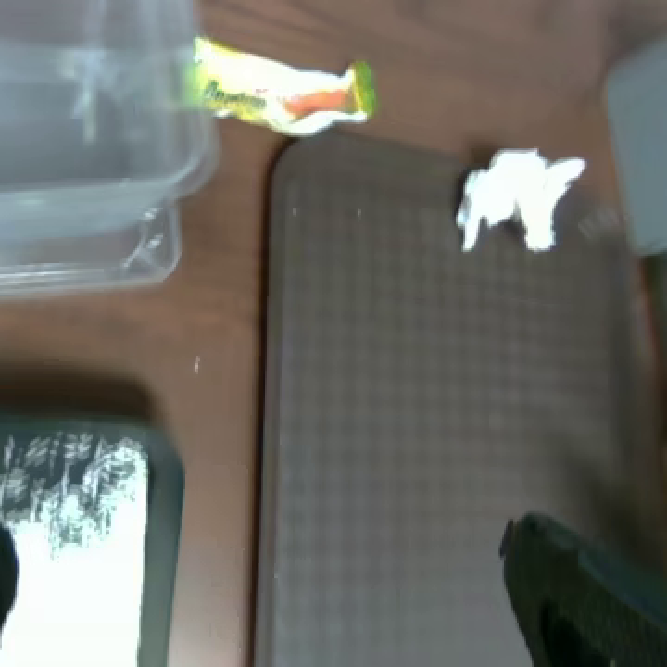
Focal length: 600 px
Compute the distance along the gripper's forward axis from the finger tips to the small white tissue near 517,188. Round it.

Roughly 34 cm.

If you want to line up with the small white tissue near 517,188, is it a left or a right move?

From what I can see, right.

